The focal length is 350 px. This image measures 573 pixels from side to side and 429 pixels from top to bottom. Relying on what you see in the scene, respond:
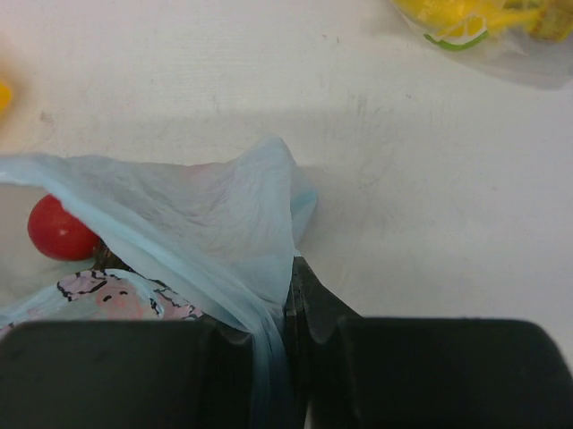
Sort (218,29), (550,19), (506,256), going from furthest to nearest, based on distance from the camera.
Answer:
(218,29) → (506,256) → (550,19)

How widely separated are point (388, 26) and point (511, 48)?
5.19 inches

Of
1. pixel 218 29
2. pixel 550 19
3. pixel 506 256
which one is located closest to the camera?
pixel 550 19

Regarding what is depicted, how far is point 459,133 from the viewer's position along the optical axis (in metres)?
0.389

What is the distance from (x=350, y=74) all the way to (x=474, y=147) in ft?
0.525

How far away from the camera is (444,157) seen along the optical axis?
0.388 m

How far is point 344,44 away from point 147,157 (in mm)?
267

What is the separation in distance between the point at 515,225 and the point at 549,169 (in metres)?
0.072

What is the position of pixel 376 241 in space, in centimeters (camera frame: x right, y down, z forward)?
(10.1, 3.1, 38.9)

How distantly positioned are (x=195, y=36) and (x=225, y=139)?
0.135 metres

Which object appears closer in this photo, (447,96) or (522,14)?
(522,14)

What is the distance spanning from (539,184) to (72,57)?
0.567 metres

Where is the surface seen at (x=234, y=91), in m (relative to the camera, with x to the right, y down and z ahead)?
(-0.059, -0.144, 0.414)

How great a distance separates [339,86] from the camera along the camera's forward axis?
0.404 m

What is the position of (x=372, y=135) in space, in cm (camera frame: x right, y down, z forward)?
(9.9, -8.8, 39.7)

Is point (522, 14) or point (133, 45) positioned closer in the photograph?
point (522, 14)

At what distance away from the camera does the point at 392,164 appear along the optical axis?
1.289 feet

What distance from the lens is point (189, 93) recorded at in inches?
16.47

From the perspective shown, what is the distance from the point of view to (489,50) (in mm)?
374

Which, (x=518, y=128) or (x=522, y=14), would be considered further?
(x=518, y=128)

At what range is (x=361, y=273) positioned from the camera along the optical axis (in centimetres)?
38.8

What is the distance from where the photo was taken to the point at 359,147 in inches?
15.64

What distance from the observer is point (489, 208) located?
1.250 feet
